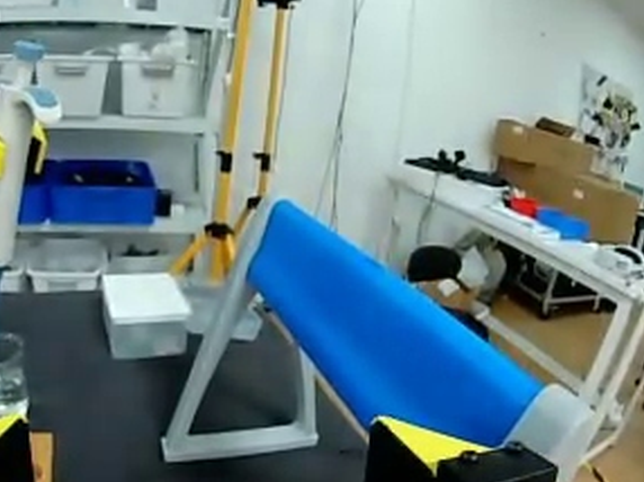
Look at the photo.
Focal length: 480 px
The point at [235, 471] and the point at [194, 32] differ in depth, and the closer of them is the point at [235, 471].
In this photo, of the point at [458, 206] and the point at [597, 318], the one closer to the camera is the point at [458, 206].
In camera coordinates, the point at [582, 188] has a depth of 2.76 m.
